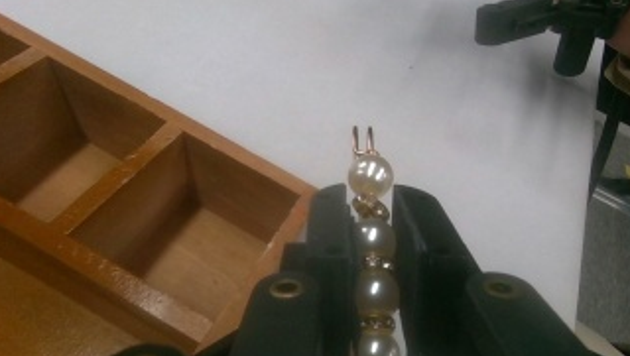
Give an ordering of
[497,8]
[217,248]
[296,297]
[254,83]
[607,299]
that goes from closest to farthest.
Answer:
[296,297], [217,248], [497,8], [254,83], [607,299]

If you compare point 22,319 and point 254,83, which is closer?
point 22,319

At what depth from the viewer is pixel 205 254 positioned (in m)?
0.19

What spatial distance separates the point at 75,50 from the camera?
0.25 metres

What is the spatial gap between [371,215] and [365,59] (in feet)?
0.73

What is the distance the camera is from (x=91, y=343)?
16.1 centimetres

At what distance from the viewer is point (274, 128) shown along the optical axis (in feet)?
0.82

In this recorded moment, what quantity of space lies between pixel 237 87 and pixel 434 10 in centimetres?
20.3

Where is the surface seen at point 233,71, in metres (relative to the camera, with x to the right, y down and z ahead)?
(-0.050, -0.065, 0.268)

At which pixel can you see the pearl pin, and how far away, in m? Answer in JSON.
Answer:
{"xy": [369, 272], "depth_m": 0.088}

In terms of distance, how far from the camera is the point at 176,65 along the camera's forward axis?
0.849ft

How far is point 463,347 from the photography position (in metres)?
0.07

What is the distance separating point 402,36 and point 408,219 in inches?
10.91

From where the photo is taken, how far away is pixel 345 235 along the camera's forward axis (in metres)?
0.08

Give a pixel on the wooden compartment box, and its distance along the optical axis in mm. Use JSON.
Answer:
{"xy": [60, 195], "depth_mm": 194}

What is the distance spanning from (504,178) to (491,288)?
224mm

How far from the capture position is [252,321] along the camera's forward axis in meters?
0.06

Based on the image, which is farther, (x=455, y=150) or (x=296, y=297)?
(x=455, y=150)

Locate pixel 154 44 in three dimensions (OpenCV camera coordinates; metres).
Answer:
(-0.097, -0.081, 0.265)
